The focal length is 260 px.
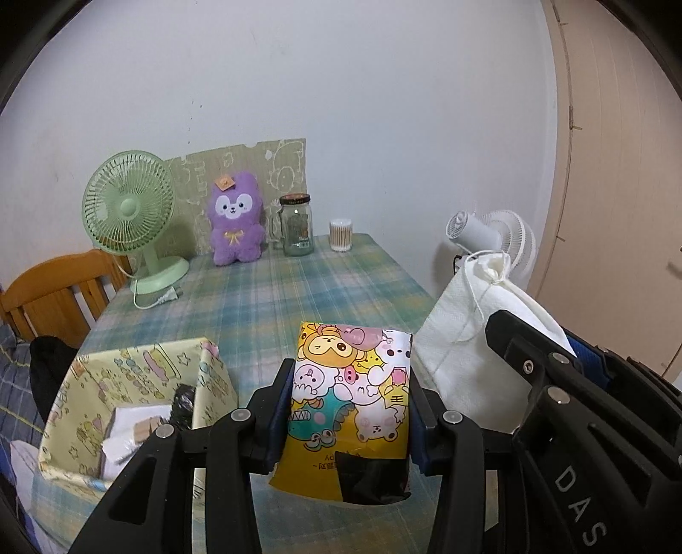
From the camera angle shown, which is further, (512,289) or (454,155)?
(454,155)

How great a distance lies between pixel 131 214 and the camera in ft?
1.177

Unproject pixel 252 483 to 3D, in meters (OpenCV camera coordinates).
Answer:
(-0.087, 0.175, 0.193)

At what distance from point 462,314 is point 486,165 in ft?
2.888

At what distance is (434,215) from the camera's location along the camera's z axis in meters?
0.791

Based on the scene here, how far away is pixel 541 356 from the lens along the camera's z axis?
74 millimetres

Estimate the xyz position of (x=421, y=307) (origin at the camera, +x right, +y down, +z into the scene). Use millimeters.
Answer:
(132, 15, 434)

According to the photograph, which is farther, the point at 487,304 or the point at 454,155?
the point at 454,155

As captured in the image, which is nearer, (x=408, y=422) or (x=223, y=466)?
(x=223, y=466)

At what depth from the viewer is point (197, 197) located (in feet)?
1.865

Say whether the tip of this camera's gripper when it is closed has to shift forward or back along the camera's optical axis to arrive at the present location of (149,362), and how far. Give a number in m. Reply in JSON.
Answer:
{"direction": "forward", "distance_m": 0.079}

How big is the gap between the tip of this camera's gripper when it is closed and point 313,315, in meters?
0.291

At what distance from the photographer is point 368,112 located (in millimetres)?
570

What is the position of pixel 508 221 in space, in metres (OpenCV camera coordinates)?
(0.493, -0.231, 0.650)

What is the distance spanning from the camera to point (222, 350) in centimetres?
34.8

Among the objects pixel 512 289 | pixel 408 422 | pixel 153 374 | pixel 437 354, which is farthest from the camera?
pixel 153 374

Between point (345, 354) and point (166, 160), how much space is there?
0.702 meters

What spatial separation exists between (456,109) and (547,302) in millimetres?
929

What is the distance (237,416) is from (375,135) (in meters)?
0.731

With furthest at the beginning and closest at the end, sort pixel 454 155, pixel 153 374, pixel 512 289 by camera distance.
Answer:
pixel 454 155
pixel 153 374
pixel 512 289

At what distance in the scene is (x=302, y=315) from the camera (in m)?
0.418

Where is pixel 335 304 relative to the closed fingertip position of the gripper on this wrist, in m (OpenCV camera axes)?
(-0.014, -0.025, 0.313)

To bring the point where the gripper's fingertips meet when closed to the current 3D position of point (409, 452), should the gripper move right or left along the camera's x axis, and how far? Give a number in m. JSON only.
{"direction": "right", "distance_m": 0.024}

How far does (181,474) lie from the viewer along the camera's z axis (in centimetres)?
5.2

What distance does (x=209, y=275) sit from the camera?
0.541m

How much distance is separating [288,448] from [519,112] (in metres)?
1.164

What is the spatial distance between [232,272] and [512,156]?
1.023m
